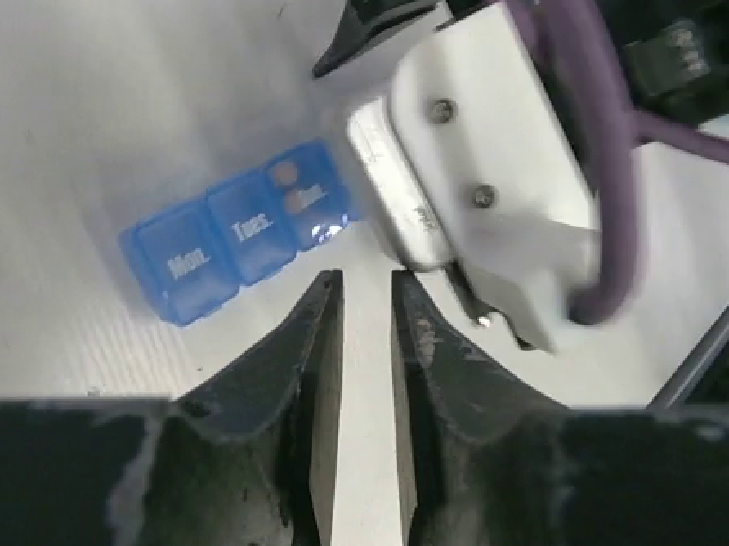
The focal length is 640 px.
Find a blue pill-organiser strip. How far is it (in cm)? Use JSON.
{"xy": [218, 242], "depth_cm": 22.8}
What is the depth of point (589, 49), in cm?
11.7
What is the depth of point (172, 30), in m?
0.251
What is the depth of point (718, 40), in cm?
17.5
